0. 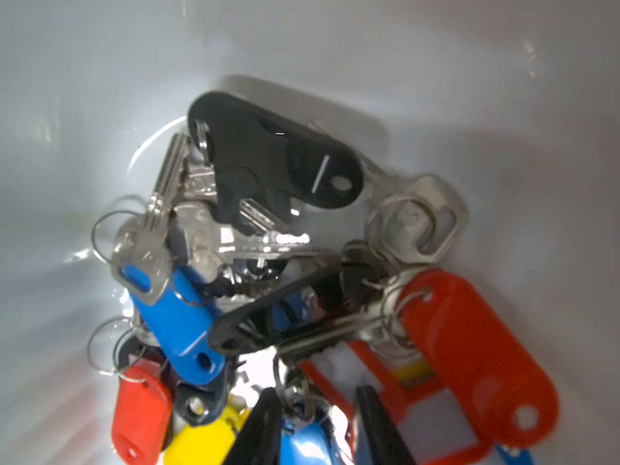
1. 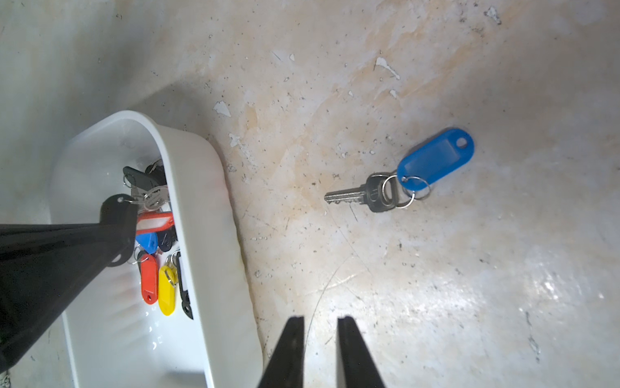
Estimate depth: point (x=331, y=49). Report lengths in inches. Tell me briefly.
Maybe 7.6 in.
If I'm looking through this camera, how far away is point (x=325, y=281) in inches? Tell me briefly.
I'd say 8.3 in.
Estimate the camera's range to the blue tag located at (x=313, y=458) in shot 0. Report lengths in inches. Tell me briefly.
Estimated at 3.8 in.
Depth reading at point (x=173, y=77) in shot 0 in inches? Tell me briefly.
I'd say 3.6 in.
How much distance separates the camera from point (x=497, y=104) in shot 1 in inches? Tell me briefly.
Close to 6.2 in.
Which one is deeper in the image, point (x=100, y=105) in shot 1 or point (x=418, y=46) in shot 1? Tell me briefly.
Point (x=100, y=105) in shot 1 is more distant.
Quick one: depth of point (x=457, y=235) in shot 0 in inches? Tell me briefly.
Roughly 3.6 in from the viewpoint.
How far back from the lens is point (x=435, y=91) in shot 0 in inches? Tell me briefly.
Its depth is about 3.3 in.
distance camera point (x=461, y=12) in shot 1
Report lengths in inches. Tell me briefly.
It's 6.3 in away.
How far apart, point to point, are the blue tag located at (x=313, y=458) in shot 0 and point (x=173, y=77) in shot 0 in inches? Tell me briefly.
My estimate is 4.7 in.
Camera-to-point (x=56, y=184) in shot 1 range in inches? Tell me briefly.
Somewhere near 9.3 in.
